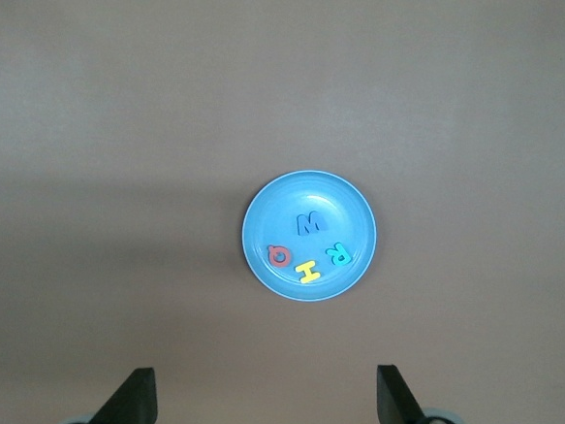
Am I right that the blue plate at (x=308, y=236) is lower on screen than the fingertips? no
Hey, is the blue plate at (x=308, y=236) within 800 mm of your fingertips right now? yes
